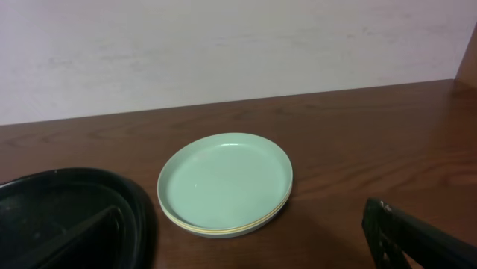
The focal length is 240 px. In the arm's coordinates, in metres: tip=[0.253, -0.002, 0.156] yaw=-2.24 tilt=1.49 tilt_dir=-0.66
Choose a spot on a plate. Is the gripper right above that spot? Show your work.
Plate: pixel (224, 182)
Going straight down, the gripper lands: below the picture
Error right in the picture ≈ -0.032 m
Error up in the picture ≈ 0.199 m
Picture right, in the arm's axes = (cos(yaw), sin(yaw)) = (cos(-2.24), sin(-2.24)) = (-0.620, -0.784)
Picture up, in the arm's axes = (-sin(yaw), cos(yaw)) = (0.784, -0.620)
Move = error right × picture right + error up × picture up = -0.032 × (-0.620, -0.784) + 0.199 × (0.784, -0.620) = (0.176, -0.098) m
Goal = tip + move = (0.253, -0.002) + (0.176, -0.098) = (0.429, -0.100) m
Length of the move = √(0.176² + (-0.098)²) = 0.201 m
Lined up (within 0.02 m)? 0.201 ≥ 0.02, so no
